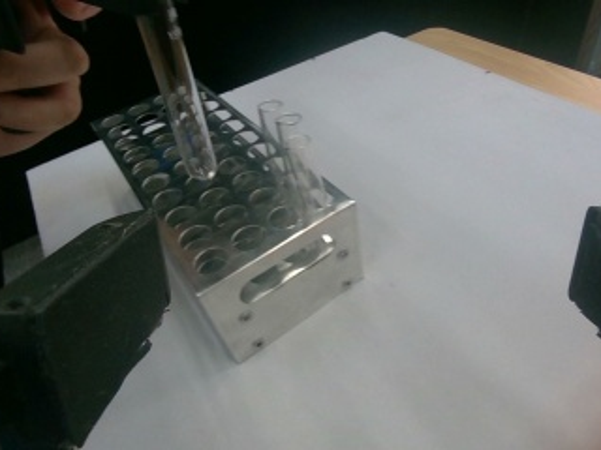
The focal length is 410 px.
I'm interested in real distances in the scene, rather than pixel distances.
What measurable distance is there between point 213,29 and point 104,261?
86.6 centimetres

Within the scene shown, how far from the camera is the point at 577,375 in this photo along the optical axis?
21.0cm

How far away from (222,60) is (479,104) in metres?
0.612

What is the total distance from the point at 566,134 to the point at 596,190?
0.079 meters

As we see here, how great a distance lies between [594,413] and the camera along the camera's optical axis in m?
0.195

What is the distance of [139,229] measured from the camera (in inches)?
3.06

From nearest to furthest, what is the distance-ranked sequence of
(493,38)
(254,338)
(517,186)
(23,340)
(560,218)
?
(23,340) < (254,338) < (560,218) < (517,186) < (493,38)

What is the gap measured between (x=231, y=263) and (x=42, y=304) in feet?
0.531

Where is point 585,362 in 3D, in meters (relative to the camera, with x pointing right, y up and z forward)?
(0.160, -0.078, 0.213)

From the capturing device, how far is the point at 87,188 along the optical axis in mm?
428

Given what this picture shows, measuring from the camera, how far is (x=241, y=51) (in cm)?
87.6

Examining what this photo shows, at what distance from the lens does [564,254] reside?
0.266 metres

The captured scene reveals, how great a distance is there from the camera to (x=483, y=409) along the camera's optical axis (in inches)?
8.20

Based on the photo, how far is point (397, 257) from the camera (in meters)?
0.293

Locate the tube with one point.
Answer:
(181, 104)

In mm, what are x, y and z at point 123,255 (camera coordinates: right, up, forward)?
(-30, -5, 73)

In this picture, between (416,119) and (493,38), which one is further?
(493,38)

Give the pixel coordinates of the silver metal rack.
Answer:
(252, 272)

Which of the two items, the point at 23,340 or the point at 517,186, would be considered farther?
the point at 517,186
